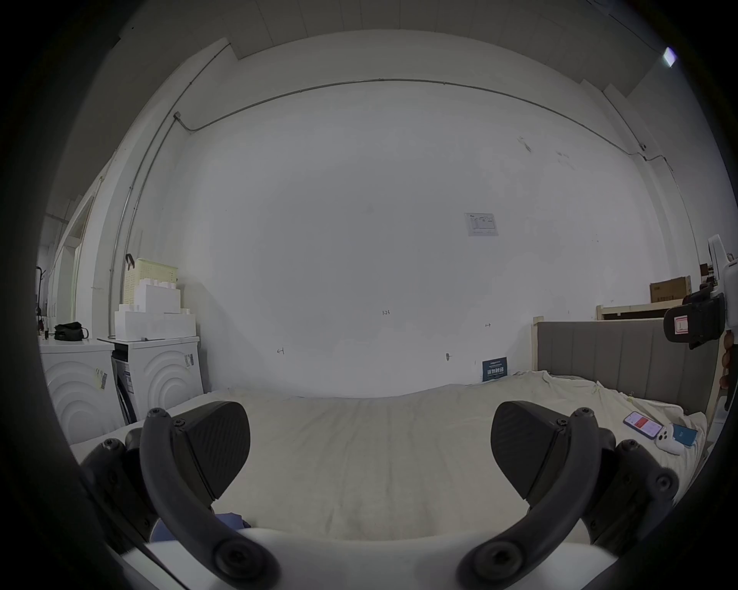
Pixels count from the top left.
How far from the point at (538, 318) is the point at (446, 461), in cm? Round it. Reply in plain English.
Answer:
A string stretched from the point at (446, 461) to the point at (538, 318) would measure 107 cm.
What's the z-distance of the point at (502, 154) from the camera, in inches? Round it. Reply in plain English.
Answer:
The range from the camera to the point at (502, 154) is 50 in.
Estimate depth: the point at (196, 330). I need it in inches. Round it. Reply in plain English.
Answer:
The point at (196, 330) is at a depth of 49 in.
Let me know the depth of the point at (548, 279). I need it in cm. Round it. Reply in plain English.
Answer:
The point at (548, 279) has a depth from the camera of 117 cm.
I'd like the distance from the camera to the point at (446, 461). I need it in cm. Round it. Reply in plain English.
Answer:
In this image, the depth of the point at (446, 461) is roughly 47 cm.
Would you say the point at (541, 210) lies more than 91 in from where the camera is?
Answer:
No.
